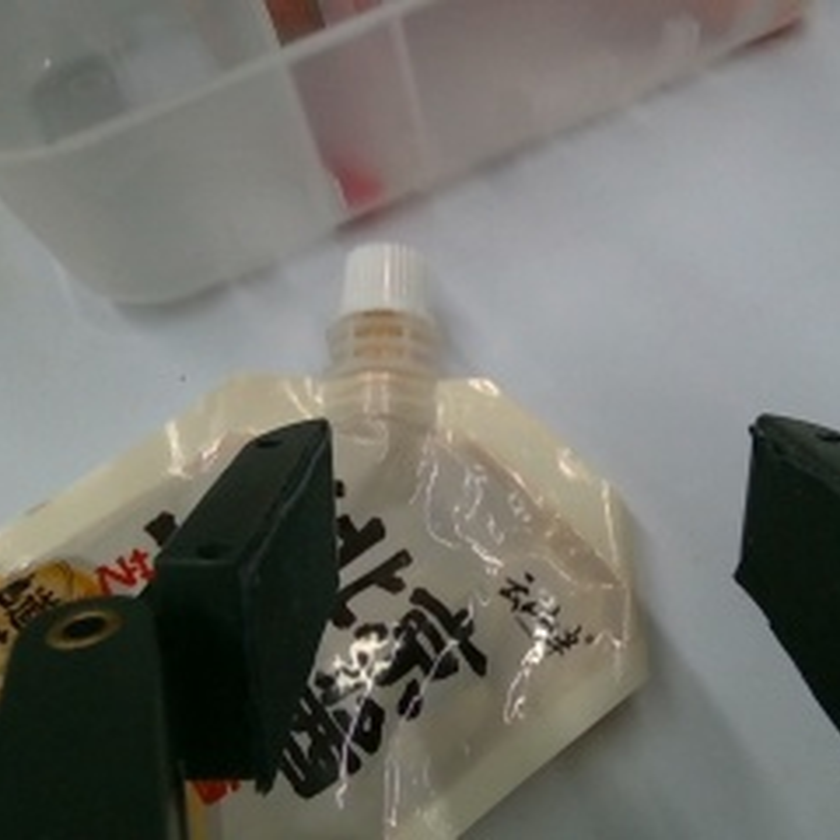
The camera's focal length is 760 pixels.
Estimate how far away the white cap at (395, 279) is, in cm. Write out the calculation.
Actual size: about 1.5 cm
Endpoints: (347, 276), (423, 282)
Size in the image = sqrt((423 - 347)^2 + (282 - 276)^2) = 76 px
Distance from the camera = focal length * actual size / size in the image = 760 * 1.5 / 76 = 15.0 cm
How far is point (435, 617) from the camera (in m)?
0.12
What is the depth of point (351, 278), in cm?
14.7
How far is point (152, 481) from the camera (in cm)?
14.0
